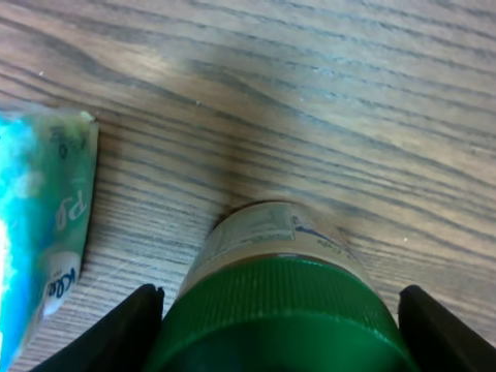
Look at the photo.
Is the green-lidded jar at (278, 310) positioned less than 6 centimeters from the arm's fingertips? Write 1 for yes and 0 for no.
1
